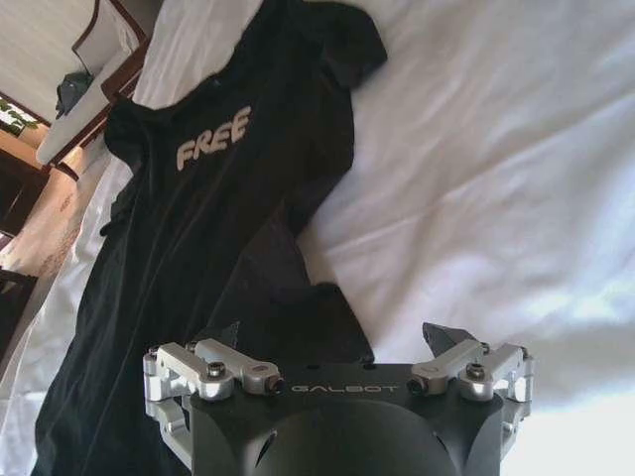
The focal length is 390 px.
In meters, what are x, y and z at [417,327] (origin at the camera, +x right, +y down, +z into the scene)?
(0.073, 0.061, 0.273)

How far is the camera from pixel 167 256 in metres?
0.456

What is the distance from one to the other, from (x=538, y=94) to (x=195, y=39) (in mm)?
814

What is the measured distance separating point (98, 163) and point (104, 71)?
771 millimetres

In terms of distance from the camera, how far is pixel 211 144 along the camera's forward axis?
58.0cm

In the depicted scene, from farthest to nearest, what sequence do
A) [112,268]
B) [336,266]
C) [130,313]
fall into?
[112,268], [130,313], [336,266]

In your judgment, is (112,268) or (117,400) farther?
(112,268)

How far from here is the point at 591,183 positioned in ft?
0.790

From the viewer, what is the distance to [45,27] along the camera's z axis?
323.5 centimetres

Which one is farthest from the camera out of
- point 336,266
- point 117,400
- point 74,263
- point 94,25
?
point 94,25

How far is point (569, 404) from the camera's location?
207 millimetres

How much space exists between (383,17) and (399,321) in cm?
38.5

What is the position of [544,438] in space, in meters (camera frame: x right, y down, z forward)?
(0.125, 0.108, 0.208)

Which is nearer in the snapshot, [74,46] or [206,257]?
[206,257]

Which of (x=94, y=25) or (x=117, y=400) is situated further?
(x=94, y=25)

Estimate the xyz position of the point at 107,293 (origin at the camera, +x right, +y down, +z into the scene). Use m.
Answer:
(-0.283, 0.072, 0.533)

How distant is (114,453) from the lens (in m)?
0.372

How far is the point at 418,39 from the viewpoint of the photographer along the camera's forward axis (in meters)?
0.413

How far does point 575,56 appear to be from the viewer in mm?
285

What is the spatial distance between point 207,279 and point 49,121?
4.519m

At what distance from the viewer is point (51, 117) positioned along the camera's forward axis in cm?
387.0

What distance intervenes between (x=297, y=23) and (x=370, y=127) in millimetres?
242

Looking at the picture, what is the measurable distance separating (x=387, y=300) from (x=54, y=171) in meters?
5.175
